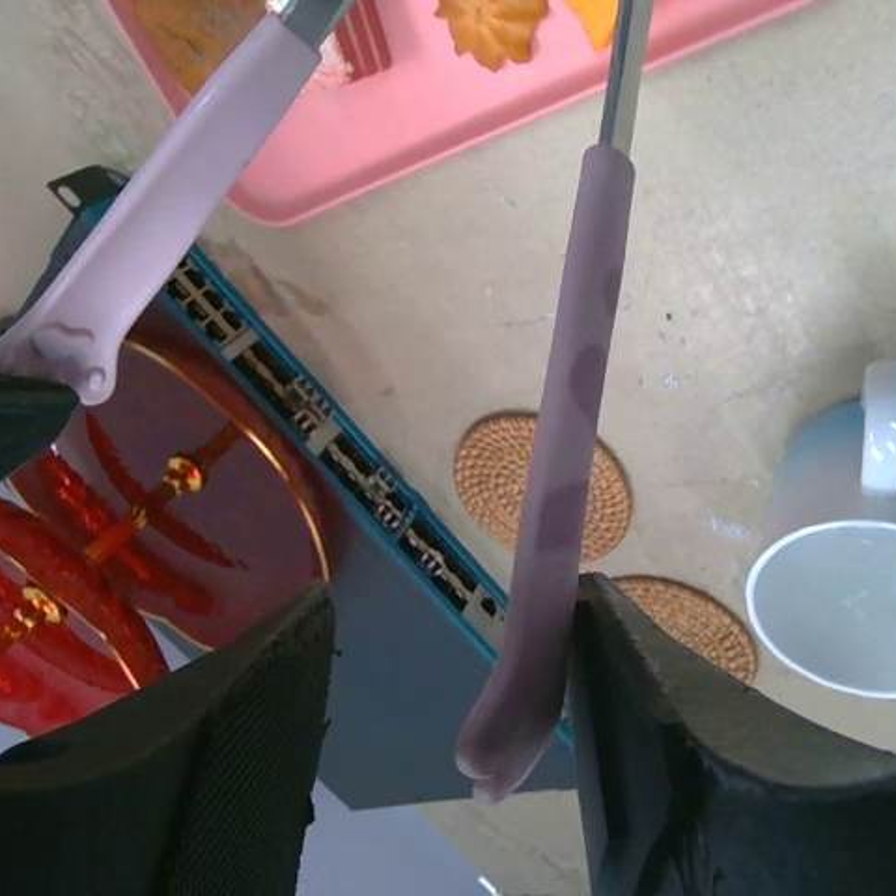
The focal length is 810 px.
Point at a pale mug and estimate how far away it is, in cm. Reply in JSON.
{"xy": [876, 579], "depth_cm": 32.0}
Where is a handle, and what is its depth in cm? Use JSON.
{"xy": [893, 396], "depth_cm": 25.2}
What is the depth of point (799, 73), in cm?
27.2
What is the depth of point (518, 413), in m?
0.411
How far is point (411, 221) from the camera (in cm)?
36.7
